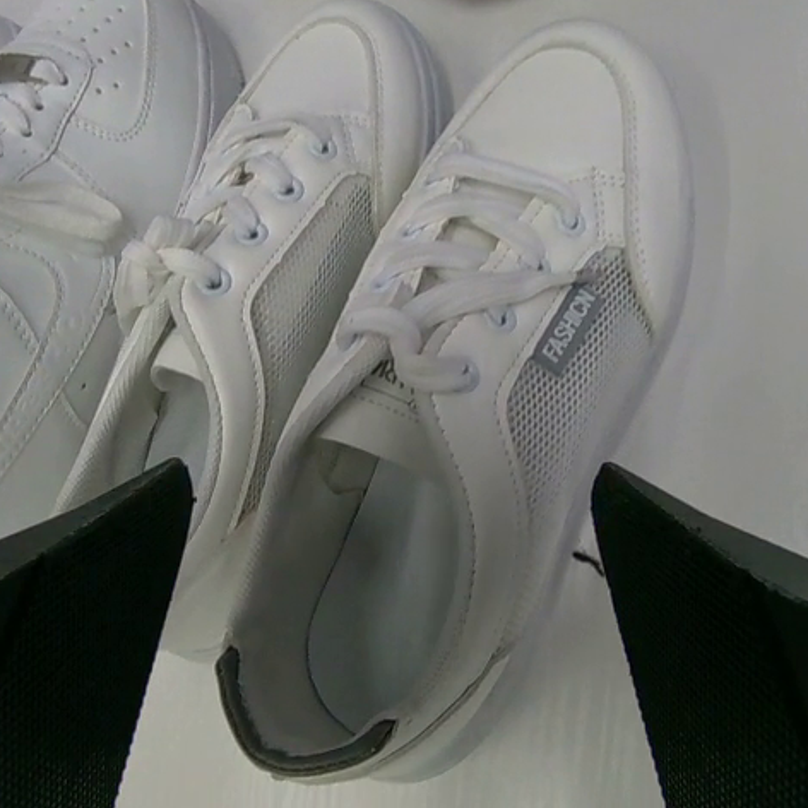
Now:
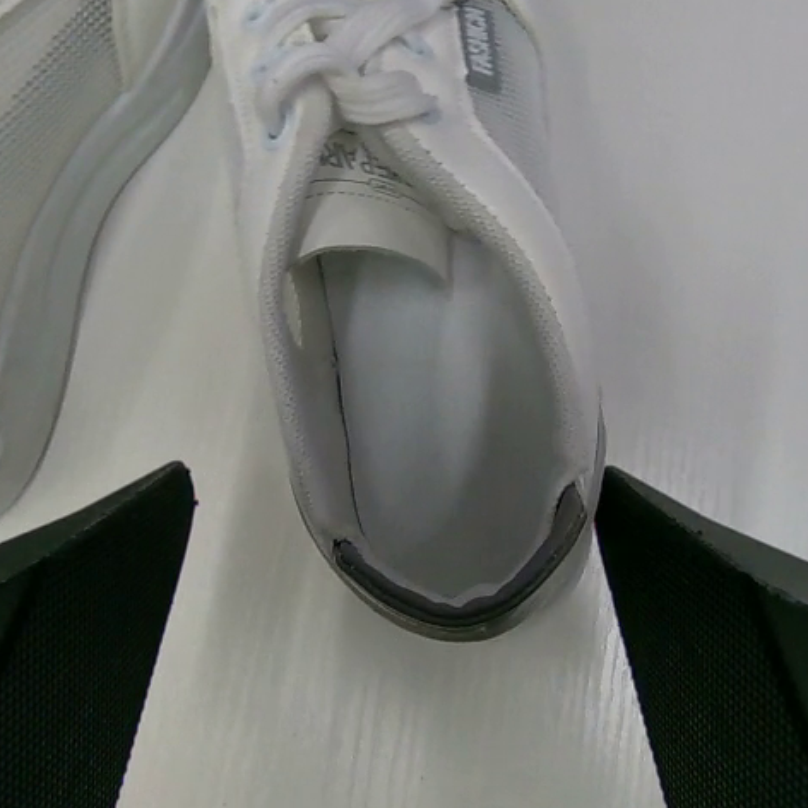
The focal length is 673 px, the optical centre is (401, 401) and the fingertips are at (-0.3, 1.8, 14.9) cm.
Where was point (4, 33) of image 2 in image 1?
[303, 243]
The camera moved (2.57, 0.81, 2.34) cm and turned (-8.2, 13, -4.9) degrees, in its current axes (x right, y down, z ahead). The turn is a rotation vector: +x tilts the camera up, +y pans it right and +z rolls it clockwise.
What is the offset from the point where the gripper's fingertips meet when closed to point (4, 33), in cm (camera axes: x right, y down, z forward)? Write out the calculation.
In image 1: (303, 243)
Lens distortion: small
Without the rotation = (303, 243) rotated by (8.2, -13, 4.9) degrees = (150, 108)
Parallax in x = 150 - 4 = 146 px
Pixels from centre = 150 - 401 = -251 px
Depth = (focal length * move right - pixels from centre * move ahead) / parallax = (673 * 2.57 - (-251) * 2.34) / 146 = (1729.61 - (-587.34)) / 146 = 2316.95 / 146 = 15.9 cm
Right of the camera ~ -9.5 cm
Down from the camera ~ -8.8 cm
From the fingertips = (right, down, depth) - fingertips = (-9.5, -8.8, 15.9) - (-0.3, 1.8, 14.9) = (-9.2, -10.6, 1.0) cm
Would closing now pinch that exact spot? no
